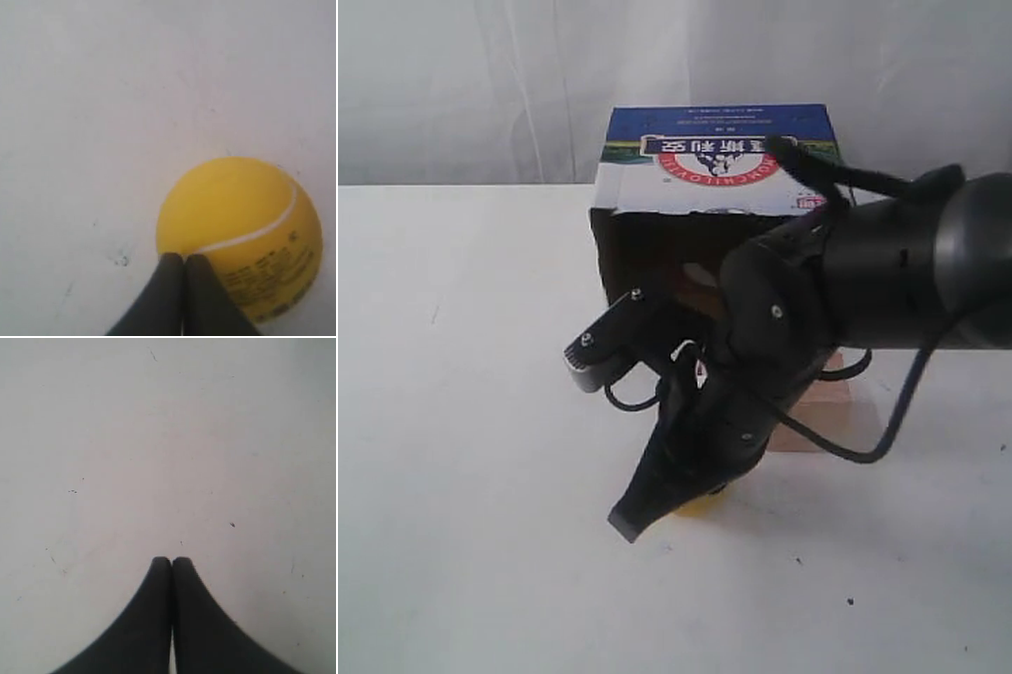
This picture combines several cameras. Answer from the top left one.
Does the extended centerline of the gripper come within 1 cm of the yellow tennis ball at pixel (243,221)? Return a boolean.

False

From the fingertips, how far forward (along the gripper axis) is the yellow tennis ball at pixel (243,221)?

About 0.017 m

